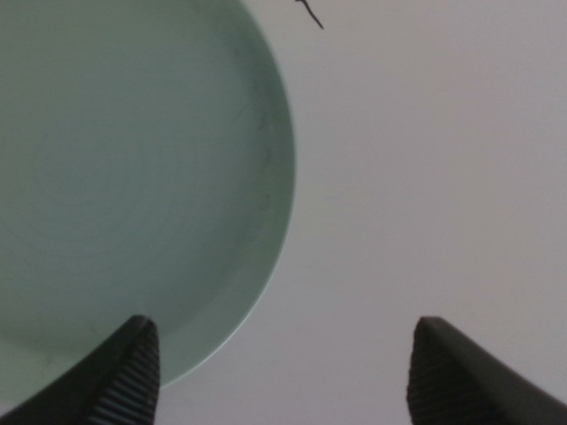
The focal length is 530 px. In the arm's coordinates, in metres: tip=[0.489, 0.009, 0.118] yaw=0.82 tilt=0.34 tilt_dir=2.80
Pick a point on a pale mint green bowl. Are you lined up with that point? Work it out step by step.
Pale mint green bowl: pixel (85, 143)
Where the gripper would land: (306, 277)
Gap right in the image ~ -0.092 m
Gap up in the image ~ 0.055 m
Image right, in the arm's axes = (cos(yaw), sin(yaw)) = (cos(0.82), sin(0.82)) = (0.682, 0.731)
Image up, in the arm's axes = (-sin(yaw), cos(yaw)) = (-0.731, 0.682)
Move = gap right * image right + gap up * image up = -0.092 * (0.682, 0.731) + 0.055 * (-0.731, 0.682) = (-0.103, -0.030) m
New position = tip + move = (0.489, 0.009) + (-0.103, -0.030) = (0.386, -0.021) m
Distance to move = sqrt((-0.103)**2 + (-0.030)**2) = 0.107 m
Lined up (within 0.02 m)? 0.107 >= 0.02, so no
